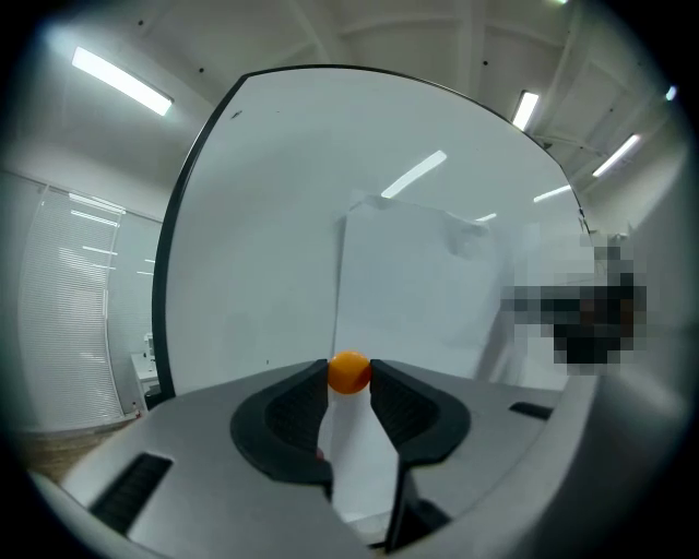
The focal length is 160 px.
Work out how far the point @ (347, 372) is from the camera's viewpoint. Measure in m.
Answer: 0.097 m or so.
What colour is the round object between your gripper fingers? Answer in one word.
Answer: Orange
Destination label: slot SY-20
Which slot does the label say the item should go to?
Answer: The item should go to slot SY-20.
Now determine: the spot at (473, 183) or the spot at (492, 366), which is farther from the camera?
Answer: The spot at (473, 183) lies farther out.
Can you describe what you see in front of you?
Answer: A pair of black gripper fingers is holding a small round object in front of a large whiteboard with a dark frame. A sheet of white paper seems to be on the board, and part of the right side of the view is pixelated. Ceiling lights are overhead, and there is a window with blinds on the left.
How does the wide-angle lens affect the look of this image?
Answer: Curved distortion and dark corners.
I want to know how far the spot at (433, 188) is from the camera. Measure in m.
Answer: About 0.159 m from the camera.
